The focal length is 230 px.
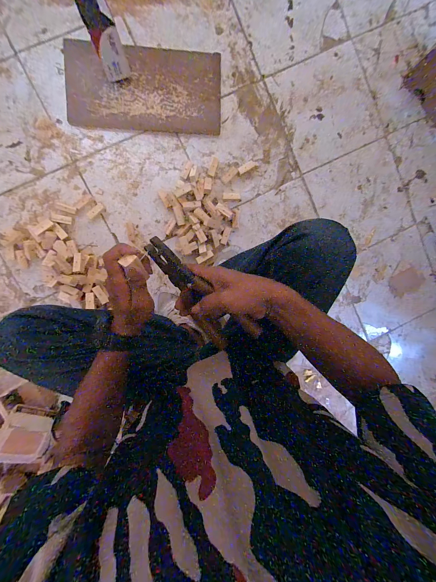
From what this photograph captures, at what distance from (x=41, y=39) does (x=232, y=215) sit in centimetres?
68.3

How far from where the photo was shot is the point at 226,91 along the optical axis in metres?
0.654

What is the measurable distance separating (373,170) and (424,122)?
0.730ft

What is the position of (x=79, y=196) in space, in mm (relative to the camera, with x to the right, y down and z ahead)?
(-393, -268, 642)

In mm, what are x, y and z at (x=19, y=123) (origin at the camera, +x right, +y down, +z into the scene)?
(-532, -449, 608)

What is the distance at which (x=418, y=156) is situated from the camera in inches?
27.76

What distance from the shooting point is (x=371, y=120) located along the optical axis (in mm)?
694

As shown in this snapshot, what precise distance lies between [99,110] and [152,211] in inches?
11.47

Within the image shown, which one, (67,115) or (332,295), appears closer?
(332,295)

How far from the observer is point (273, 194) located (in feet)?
2.310

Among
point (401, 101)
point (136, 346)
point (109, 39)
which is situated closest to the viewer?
point (136, 346)

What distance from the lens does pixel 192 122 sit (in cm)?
64.8

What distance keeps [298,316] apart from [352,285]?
505 mm

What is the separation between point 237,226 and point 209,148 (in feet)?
0.775

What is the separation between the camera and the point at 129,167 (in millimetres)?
652

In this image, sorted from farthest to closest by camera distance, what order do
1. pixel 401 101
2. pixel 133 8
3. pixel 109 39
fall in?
pixel 401 101 > pixel 133 8 > pixel 109 39

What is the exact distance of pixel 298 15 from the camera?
25.13 inches

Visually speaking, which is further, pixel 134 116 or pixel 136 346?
pixel 134 116

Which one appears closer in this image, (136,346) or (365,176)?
(136,346)

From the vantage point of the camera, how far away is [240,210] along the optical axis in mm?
699

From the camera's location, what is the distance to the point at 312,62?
663 millimetres

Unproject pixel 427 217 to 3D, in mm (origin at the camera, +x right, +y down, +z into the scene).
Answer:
(678, -236, 735)
